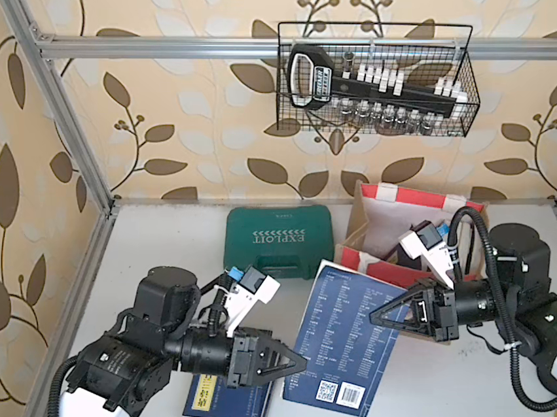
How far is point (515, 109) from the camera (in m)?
1.049
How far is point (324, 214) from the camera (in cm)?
113.0
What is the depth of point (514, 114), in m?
1.058
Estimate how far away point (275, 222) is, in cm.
111.6
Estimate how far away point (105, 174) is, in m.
1.204
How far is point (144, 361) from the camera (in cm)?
49.6
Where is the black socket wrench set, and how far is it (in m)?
(321, 81), 0.867 m
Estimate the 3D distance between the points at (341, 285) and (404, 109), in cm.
41.9
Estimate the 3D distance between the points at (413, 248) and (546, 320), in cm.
17.3
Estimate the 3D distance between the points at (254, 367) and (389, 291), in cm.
19.9
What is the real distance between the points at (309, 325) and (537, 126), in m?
0.789
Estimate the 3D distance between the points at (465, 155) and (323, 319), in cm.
71.1
